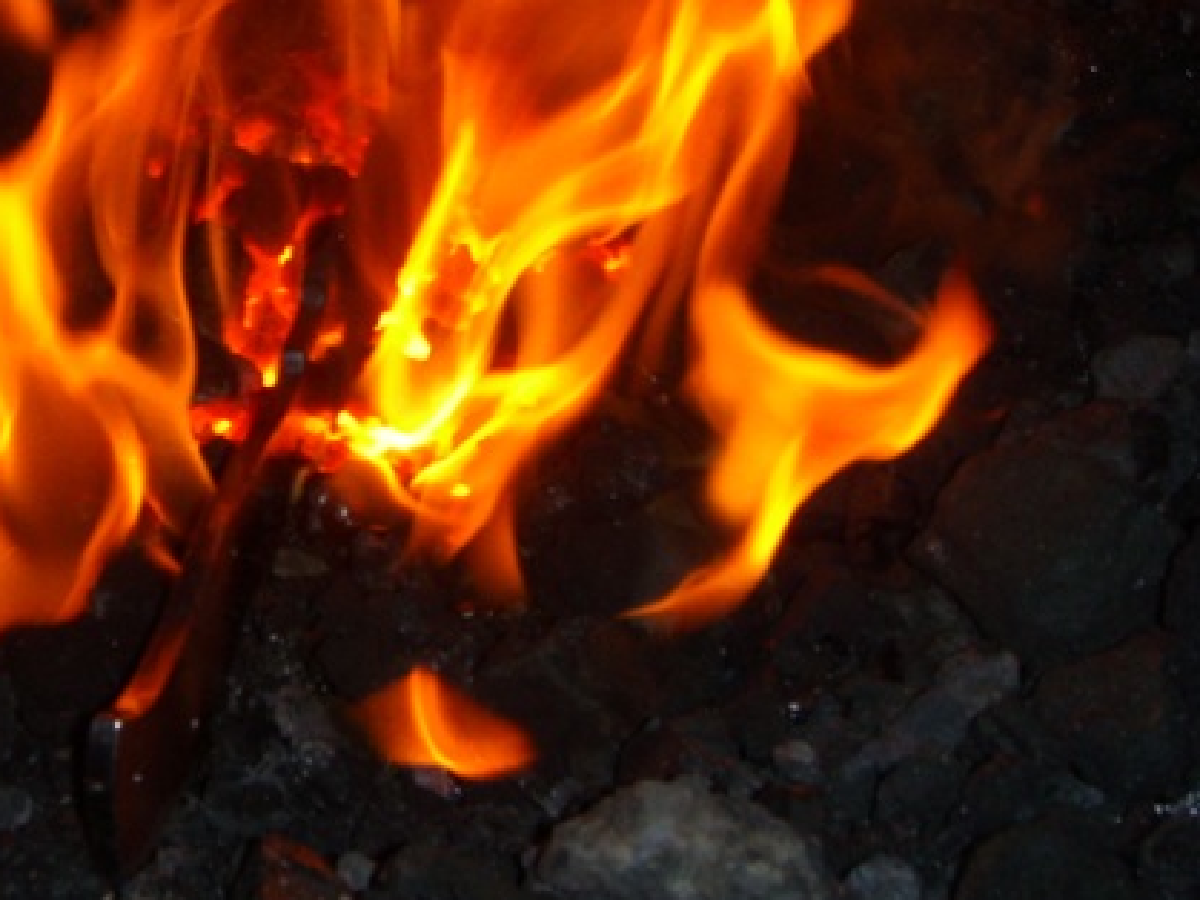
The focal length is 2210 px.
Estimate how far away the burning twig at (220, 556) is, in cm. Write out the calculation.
Edges: (340, 245), (83, 822)
Actual span ≈ 23.5 cm
Span in the image = √((340 − 83)² + (822 − 245)²) = 632 px
Depth = focal length × actual span ÷ span in the image = 2210 × 23.5 ÷ 632 = 82.2 cm
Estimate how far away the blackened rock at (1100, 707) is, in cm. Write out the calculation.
Edges: (1097, 652), (1145, 798)
Actual span ≈ 5.2 cm
Span in the image = √((1145 − 1097)² + (798 − 652)²) = 154 px
Depth = focal length × actual span ÷ span in the image = 2210 × 5.2 ÷ 154 = 74.6 cm
